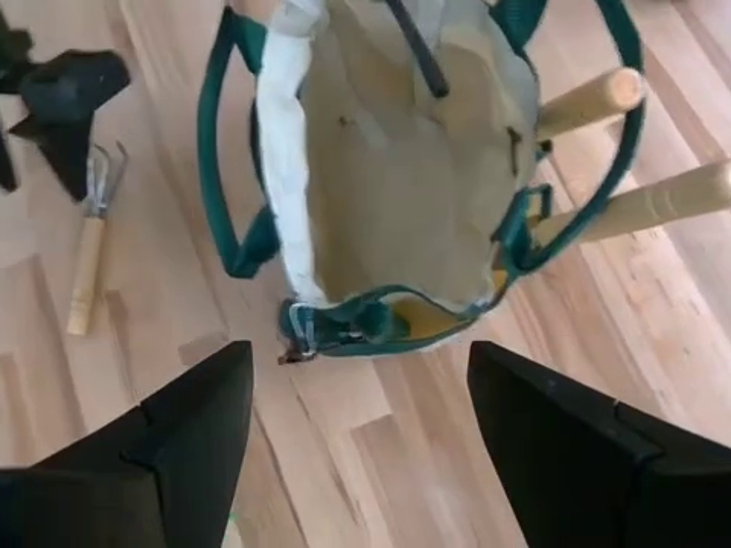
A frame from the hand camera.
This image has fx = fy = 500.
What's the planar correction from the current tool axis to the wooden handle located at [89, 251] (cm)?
19.9 cm left and 6.6 cm down

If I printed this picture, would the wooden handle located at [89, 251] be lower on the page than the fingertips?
no

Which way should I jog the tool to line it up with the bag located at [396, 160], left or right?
right

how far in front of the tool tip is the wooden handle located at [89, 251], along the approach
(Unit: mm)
278 mm

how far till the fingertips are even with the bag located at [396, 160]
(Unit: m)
0.286 m

